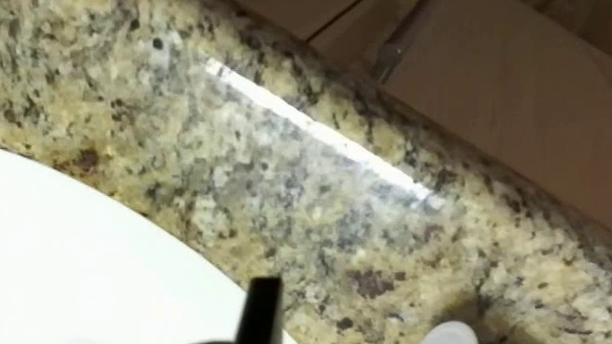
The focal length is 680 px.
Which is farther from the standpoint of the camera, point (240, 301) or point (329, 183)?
point (240, 301)

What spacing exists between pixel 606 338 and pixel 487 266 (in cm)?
5.7

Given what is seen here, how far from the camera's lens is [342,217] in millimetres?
275

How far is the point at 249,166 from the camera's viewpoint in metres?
0.28

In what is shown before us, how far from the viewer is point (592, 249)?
25.3 centimetres

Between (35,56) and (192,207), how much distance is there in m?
0.09

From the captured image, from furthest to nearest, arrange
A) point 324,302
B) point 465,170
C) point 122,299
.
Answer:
point 122,299, point 324,302, point 465,170

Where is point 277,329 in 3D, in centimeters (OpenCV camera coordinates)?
(-0.6, 3.2, 13.4)

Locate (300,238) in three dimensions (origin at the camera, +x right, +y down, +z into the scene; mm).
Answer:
(-2, 28, 285)

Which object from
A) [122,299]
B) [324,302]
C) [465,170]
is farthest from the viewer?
[122,299]

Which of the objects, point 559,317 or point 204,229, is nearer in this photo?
point 559,317

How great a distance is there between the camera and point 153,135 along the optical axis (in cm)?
28.7

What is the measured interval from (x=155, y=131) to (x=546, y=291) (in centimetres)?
17.2

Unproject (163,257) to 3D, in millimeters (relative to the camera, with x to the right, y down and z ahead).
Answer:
(-65, 39, 311)

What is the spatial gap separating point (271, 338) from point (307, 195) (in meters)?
0.15

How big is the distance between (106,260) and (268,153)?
0.10 metres

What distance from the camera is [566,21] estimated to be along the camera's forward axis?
1.11 meters

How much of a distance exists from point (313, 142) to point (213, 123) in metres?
0.04

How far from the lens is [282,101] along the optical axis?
265mm

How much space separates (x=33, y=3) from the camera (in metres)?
0.28

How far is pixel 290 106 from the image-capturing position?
0.27 meters

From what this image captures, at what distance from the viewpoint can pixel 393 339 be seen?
29.1cm

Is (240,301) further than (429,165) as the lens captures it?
Yes
